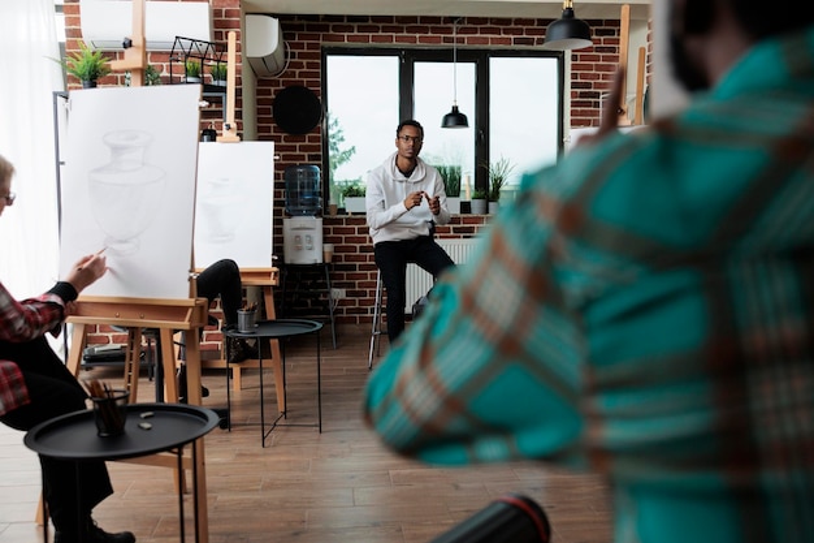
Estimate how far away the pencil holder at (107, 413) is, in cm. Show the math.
Endpoints: (109, 389), (109, 437)
True size: about 9.9 cm
Size in the image = 437 - 389 = 48 px
Focal length: about 710 px
Depth = focal length * true size / size in the image = 710 * 9.9 / 48 = 146.4 cm
